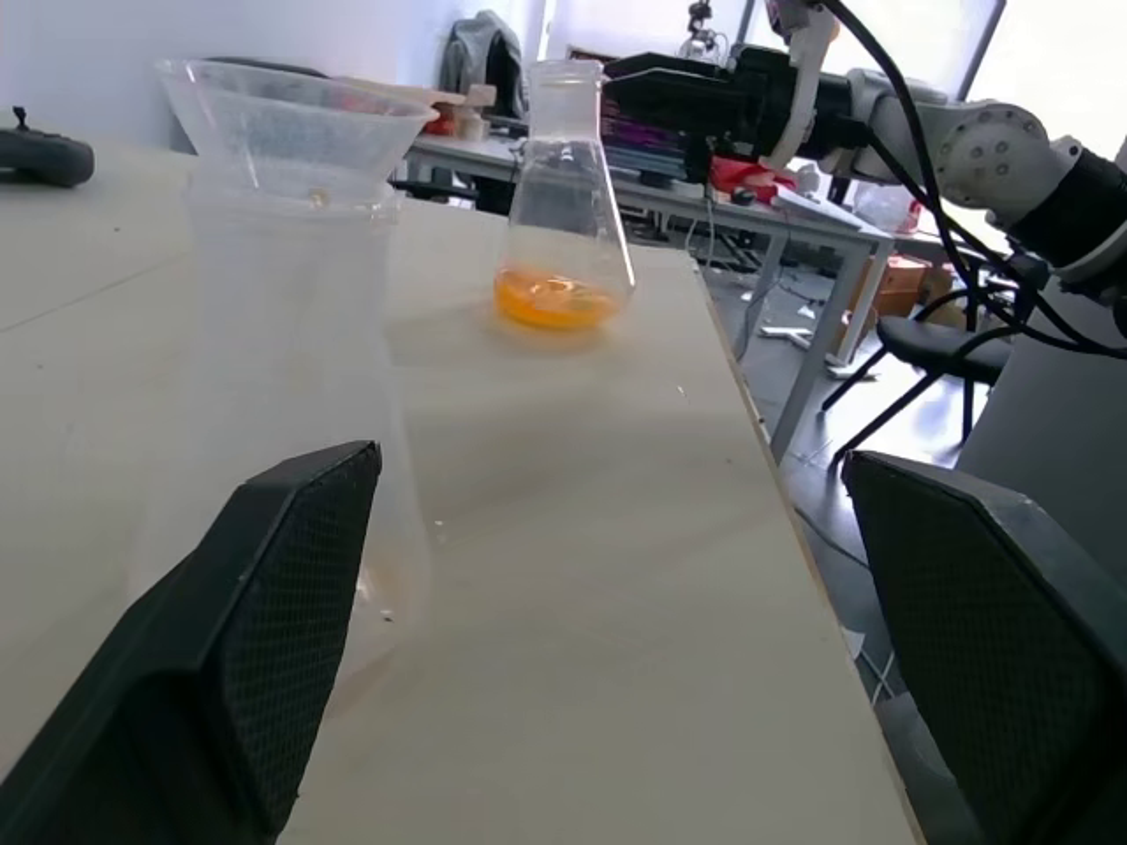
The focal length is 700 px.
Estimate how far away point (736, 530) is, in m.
0.299
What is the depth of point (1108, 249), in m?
0.361
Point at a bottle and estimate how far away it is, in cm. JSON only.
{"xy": [566, 273], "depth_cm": 45.1}
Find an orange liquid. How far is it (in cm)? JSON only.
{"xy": [534, 298], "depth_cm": 45.9}
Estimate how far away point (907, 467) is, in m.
0.088
